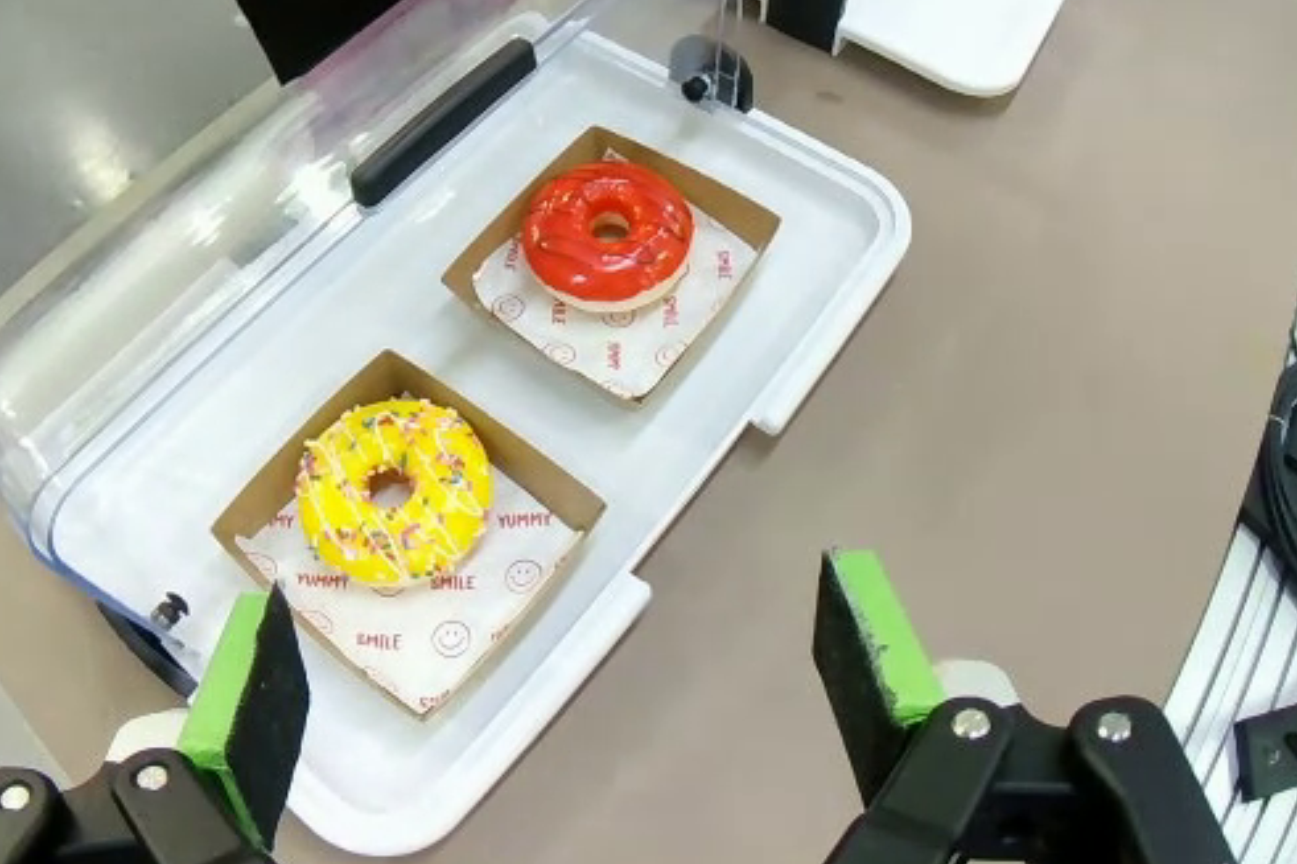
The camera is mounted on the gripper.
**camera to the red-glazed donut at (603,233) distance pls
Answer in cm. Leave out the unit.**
52.6

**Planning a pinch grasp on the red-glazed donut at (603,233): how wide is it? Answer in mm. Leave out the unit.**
90

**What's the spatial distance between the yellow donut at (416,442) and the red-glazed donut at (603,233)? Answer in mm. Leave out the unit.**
162

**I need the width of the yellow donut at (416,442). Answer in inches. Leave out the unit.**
3.6

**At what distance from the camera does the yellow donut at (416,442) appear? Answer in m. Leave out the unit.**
0.445

